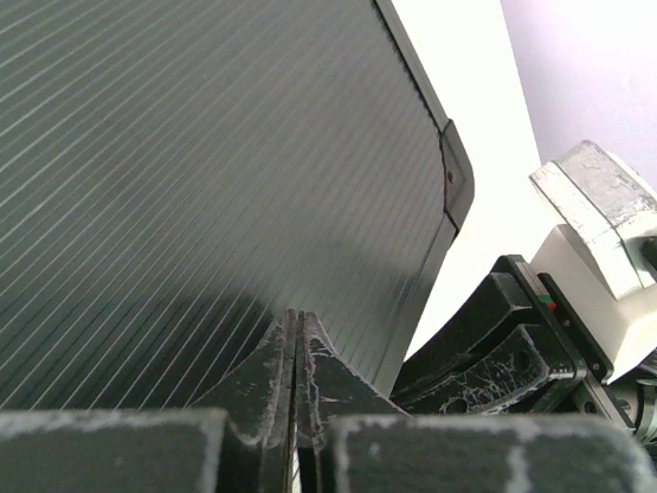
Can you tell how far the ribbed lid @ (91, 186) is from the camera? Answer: I'd estimate 14.0 cm.
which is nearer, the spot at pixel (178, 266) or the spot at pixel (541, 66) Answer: The spot at pixel (178, 266), I think.
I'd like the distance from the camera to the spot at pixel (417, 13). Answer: 44.8 cm from the camera.
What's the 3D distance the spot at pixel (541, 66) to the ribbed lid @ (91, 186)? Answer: 67.7 cm or so.
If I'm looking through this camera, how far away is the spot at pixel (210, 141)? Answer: 17.7 cm, roughly.
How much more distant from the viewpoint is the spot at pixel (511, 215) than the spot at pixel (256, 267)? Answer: 39.0 cm more distance.
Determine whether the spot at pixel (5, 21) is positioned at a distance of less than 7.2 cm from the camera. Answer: No
